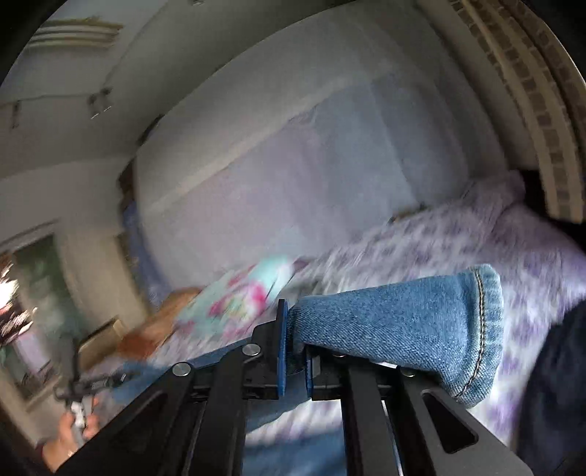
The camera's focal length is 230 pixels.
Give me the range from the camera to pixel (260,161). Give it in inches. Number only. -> 36
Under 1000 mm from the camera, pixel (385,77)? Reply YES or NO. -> YES
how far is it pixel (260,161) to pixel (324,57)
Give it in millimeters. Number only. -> 532
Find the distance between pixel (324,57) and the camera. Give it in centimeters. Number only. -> 64
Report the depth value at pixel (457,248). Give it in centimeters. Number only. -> 53
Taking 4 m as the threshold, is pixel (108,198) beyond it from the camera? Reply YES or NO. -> NO
